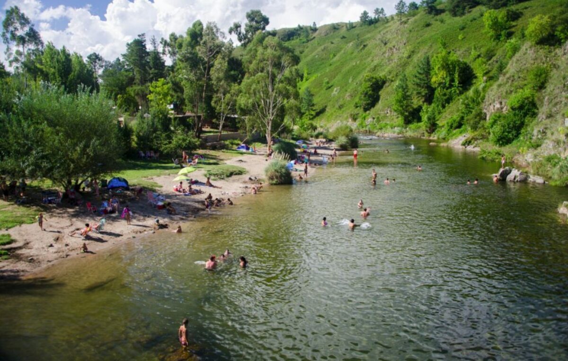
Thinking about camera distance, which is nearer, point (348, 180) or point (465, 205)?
point (465, 205)

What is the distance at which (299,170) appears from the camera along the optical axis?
56.6 metres

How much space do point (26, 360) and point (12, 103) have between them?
25.7 meters

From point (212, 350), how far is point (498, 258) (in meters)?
18.2

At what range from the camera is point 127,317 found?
16.9 m

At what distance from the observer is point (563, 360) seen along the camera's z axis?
13.9 m

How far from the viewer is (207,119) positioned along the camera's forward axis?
3046 inches

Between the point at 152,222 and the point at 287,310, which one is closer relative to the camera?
the point at 287,310

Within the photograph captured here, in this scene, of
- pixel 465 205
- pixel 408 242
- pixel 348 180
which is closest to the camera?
pixel 408 242

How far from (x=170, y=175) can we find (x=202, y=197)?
8352 millimetres

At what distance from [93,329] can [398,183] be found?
38.3m

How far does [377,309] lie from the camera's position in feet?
58.2

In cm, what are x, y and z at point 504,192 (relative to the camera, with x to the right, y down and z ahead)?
(2376, 125, 4031)

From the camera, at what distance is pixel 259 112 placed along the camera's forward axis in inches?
2682

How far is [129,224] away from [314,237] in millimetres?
14383

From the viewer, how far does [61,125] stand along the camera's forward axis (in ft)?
99.6

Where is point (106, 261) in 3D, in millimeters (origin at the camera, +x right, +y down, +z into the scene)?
(-10999, 5008, 23250)

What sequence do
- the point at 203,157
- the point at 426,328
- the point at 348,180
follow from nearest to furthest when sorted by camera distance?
1. the point at 426,328
2. the point at 348,180
3. the point at 203,157

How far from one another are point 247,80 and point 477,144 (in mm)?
49643

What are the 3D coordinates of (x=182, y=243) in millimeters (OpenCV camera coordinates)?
(-7143, 4466, 26484)

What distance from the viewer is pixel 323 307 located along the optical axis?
18.0 m

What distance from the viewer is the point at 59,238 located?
25219mm

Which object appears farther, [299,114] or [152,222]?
[299,114]
